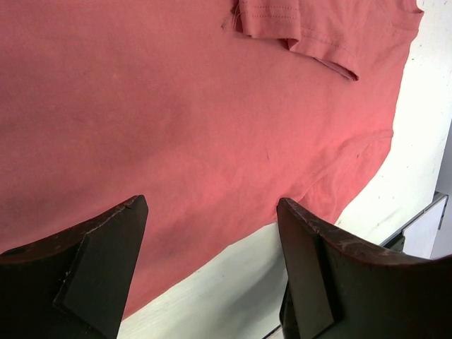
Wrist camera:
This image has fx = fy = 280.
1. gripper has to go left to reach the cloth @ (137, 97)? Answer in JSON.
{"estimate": true}
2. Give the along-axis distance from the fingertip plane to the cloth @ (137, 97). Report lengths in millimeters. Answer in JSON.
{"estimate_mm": 63}
